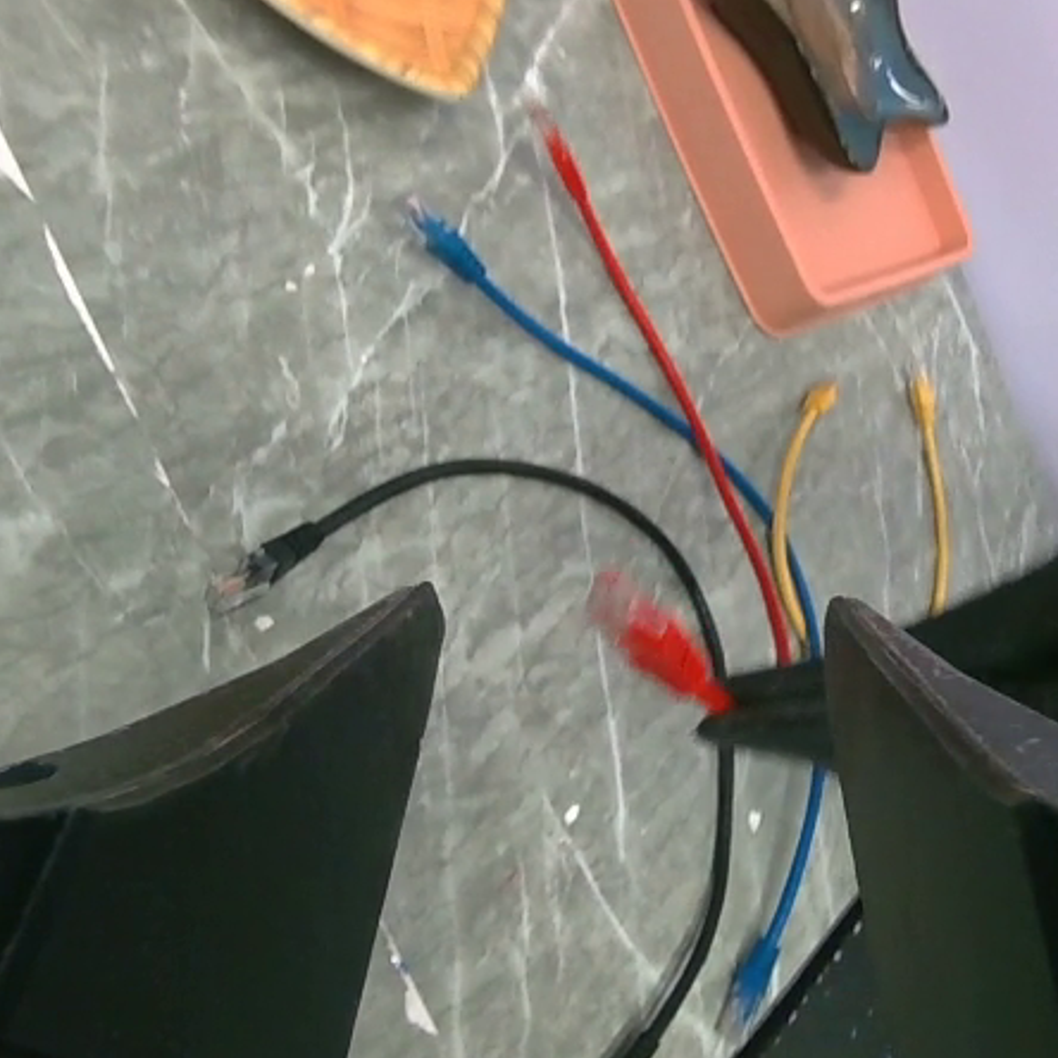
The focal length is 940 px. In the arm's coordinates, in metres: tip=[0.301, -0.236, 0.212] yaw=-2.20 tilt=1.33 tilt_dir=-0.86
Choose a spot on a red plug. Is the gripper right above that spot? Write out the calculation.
Red plug: at (644, 627)
Spot straight below the gripper: (211, 721)
Gap right in the picture ≈ 0.037 m
Gap up in the picture ≈ 0.010 m
Picture right, in the arm's axes = (cos(yaw), sin(yaw)) = (cos(-2.20), sin(-2.20)) = (-0.589, -0.808)
Picture up, in the arm's axes = (-sin(yaw), cos(yaw)) = (0.808, -0.589)
Move = gap right · picture right + gap up · picture up = 0.037 · (-0.589, -0.808) + 0.010 · (0.808, -0.589) = (-0.014, -0.036) m
New position = tip + move = (0.301, -0.236) + (-0.014, -0.036) = (0.287, -0.272) m
Distance to move = √((-0.014)² + (-0.036)²) = 0.039 m
Lined up (within 0.02 m)? 0.039 ≥ 0.02, so no
